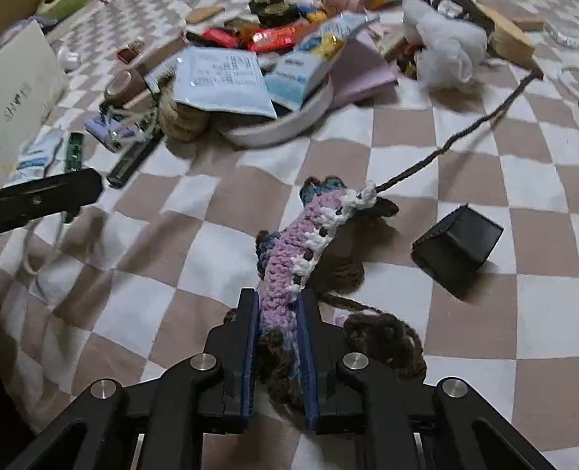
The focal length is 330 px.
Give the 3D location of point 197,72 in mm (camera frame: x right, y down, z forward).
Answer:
(-64, -114, 203)

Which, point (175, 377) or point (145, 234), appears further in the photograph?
point (145, 234)

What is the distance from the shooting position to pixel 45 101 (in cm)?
30.4

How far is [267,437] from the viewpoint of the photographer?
0.107 meters

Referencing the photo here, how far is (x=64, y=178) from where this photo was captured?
128 mm

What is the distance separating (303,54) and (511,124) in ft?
0.478

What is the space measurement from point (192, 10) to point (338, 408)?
0.577 meters

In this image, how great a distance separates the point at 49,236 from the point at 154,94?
0.150m

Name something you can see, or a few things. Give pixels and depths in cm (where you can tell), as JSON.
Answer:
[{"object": "small black box", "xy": [458, 250], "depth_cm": 11.5}, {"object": "brown yarn strand", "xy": [457, 136]}]

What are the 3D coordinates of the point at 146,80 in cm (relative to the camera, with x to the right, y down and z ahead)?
(-13.9, -14.9, 27.0)

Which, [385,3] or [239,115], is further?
[385,3]

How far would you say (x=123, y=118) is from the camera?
25.6 centimetres

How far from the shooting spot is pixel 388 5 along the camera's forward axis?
0.974 feet

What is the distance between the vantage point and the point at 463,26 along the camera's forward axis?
160mm

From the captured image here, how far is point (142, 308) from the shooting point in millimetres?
146

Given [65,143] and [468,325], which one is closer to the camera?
[468,325]

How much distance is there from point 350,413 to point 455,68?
195 mm

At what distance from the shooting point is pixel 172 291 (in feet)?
0.487
